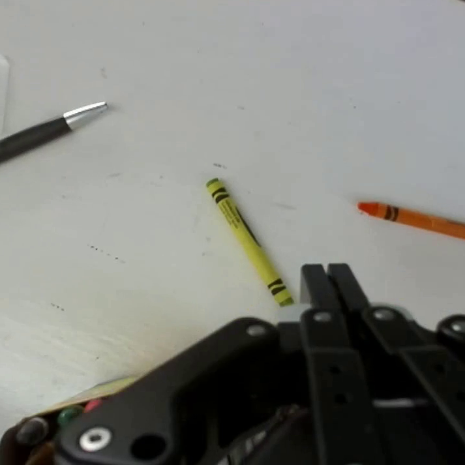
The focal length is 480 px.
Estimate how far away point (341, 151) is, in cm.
27.8
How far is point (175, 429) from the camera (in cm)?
8.9
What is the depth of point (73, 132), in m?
0.28
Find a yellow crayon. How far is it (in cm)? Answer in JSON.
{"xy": [272, 280], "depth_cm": 26.1}
